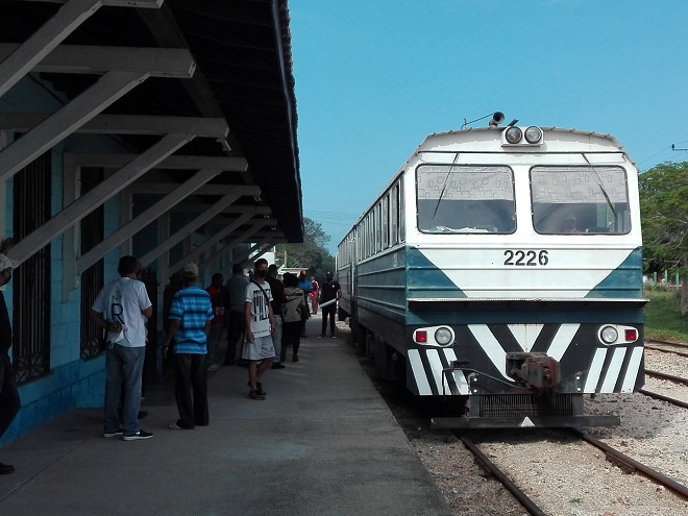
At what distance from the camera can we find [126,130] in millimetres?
8213

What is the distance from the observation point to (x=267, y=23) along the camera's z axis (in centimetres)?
593

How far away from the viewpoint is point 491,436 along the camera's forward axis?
9817 mm

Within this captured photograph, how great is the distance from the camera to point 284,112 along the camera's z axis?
27.9 ft

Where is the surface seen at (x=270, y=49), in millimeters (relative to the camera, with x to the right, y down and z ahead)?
(-510, -1455, 6485)

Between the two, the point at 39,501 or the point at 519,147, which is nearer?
the point at 39,501

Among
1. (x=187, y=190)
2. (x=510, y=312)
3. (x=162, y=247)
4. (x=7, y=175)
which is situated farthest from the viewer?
(x=162, y=247)

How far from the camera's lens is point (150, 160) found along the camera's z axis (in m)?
8.35

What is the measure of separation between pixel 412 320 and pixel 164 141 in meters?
2.79

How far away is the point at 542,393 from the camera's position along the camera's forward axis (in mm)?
8802

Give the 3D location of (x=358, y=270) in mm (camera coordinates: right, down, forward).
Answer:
(251, 220, 16249)

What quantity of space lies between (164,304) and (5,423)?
30.8 feet

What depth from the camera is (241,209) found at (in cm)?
1727

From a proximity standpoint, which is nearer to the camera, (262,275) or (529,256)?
(529,256)

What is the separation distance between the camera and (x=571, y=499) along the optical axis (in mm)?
6978

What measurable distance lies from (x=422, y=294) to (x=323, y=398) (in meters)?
2.69

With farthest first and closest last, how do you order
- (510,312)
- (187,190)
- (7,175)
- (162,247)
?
1. (162,247)
2. (187,190)
3. (510,312)
4. (7,175)

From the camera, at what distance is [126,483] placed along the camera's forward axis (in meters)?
6.38

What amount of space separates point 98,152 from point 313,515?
5.86 m

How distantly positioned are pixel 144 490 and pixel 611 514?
10.7ft

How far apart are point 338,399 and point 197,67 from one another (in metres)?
4.94

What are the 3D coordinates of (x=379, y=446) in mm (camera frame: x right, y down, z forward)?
(303, 1583, 7748)

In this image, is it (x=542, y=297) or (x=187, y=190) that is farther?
(x=187, y=190)
